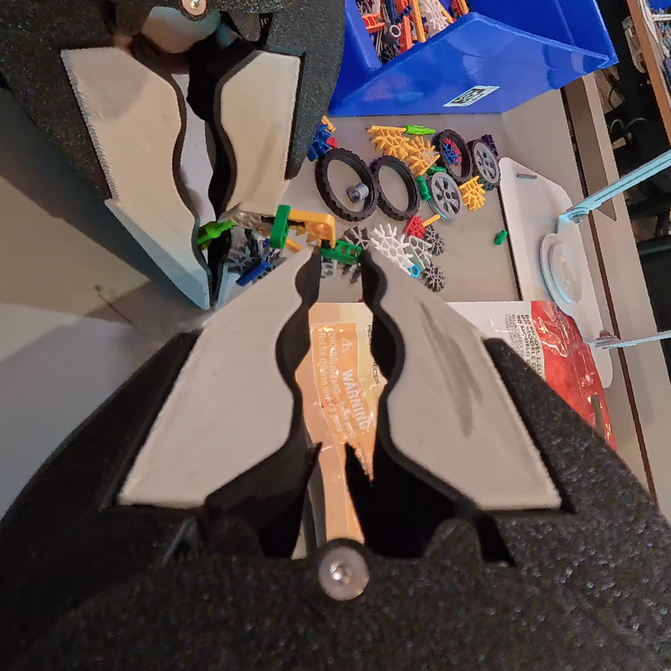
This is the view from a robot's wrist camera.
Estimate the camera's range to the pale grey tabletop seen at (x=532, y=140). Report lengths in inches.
~17.9 in

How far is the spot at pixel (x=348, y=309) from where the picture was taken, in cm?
~22.5 cm

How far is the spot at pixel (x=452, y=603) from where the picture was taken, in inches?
~2.0 in

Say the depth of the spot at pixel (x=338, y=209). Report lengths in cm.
~24.1 cm

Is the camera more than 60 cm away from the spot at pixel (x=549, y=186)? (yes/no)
no

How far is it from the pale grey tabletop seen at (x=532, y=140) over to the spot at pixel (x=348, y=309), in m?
~0.374 m

